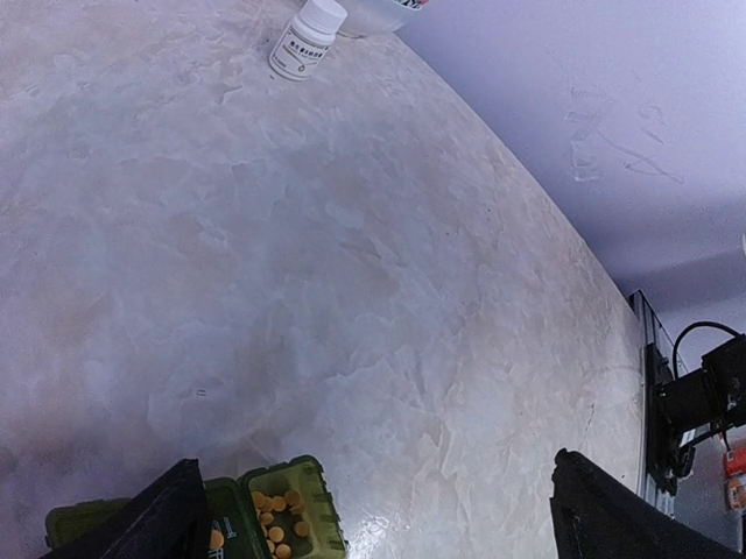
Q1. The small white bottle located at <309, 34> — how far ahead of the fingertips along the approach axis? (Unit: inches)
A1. 8.6

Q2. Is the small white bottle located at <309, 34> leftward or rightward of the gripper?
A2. left

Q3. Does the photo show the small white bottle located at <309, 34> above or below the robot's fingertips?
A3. above

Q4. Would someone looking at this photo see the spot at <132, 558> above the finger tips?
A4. no

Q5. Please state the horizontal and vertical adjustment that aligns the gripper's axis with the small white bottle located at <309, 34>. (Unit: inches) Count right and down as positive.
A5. [-1.7, -5.1]

